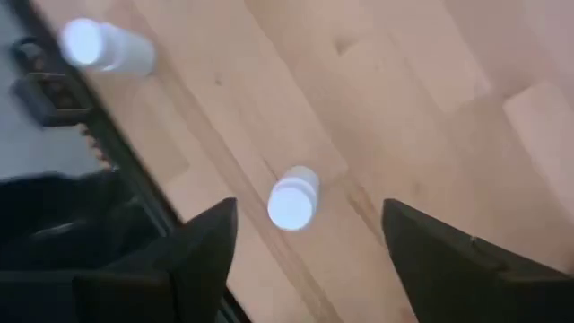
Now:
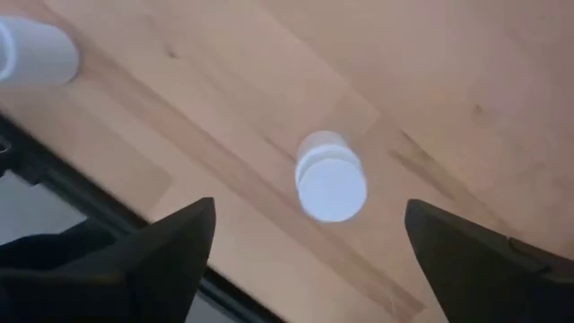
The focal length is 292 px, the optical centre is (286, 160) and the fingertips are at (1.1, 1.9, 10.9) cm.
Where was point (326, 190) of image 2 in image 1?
[285, 206]
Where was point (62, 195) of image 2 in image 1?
[104, 150]
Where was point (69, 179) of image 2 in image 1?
[116, 141]
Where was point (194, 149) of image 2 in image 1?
[211, 150]
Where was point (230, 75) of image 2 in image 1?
[252, 107]
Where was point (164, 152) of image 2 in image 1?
[190, 145]
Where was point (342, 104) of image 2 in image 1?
[323, 152]
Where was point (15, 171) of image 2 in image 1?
[87, 126]
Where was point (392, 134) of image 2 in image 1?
[352, 183]
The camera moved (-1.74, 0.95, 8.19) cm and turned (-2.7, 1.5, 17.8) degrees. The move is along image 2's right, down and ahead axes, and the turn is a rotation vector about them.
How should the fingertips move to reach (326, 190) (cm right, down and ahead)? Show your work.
In image 1: (285, 206)
Lens distortion: small
With the camera's turn undone = (285, 206) rotated by (2.7, -1.5, -17.8) degrees = (289, 191)
Shift in x = 289 - 326 = -37 px
Pixels from centre = 289 - 286 = 3 px
Depth = (focal length * move right - pixels from centre * move ahead) / shift = (292 * (-1.74) - 3 * 8.19) / (-37) = (-508.08 - 24.57) / (-37) = -532.65 / (-37) = 14.4 cm
Right of the camera = (x - centre x) * depth / focal length = (326 - 286) * 14.4 / 292 = 2.0 cm
Down from the camera = (y - centre y) * depth / focal length = (190 - 160) * 14.4 / 292 = 1.5 cm
From the fingertips = (right, down, depth) - fingertips = (2.0, 1.5, 14.4) - (1.1, 1.9, 10.9) = (0.9, -0.4, 3.5) cm
Would the fingertips close on that exact spot? no
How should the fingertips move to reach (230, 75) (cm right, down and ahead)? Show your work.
In image 1: (252, 107)
Lens distortion: small
With the camera's turn undone = (252, 107) rotated by (2.7, -1.5, -17.8) degrees = (227, 107)
Shift in y = 107 - 75 = 32 px
Pixels from centre = 107 - 160 = -53 px
Depth = (focal length * move down - pixels from centre * move ahead) / shift = (292 * 0.95 - (-53) * 8.19) / 32 = (277.4 - (-434.07)) / 32 = 711.47 / 32 = 22.2 cm
Right of the camera = (x - centre x) * depth / focal length = (230 - 286) * 22.2 / 292 = -4.3 cm
Down from the camera = (y - centre y) * depth / focal length = (75 - 160) * 22.2 / 292 = -6.5 cm
From the fingertips = (right, down, depth) - fingertips = (-4.3, -6.5, 22.2) - (1.1, 1.9, 10.9) = (-5.4, -8.4, 11.3) cm
Would the fingertips close on that exact spot? no
